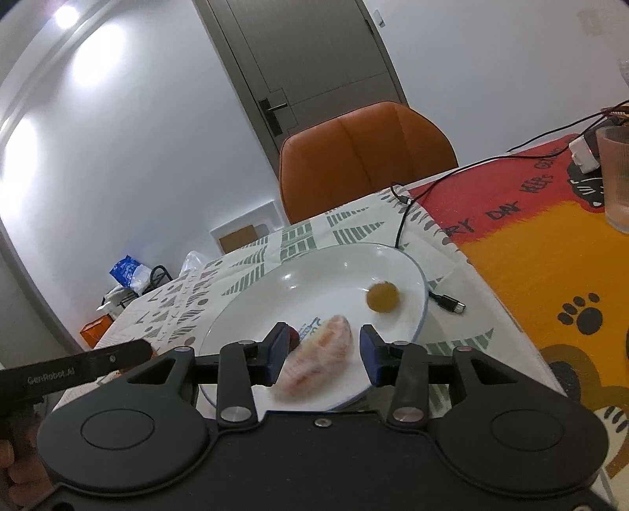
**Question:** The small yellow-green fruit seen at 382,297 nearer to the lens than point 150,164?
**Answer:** yep

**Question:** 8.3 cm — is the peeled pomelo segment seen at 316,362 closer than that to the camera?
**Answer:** nope

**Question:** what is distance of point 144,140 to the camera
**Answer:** 146 cm

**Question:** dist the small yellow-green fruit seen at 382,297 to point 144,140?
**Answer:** 186 cm

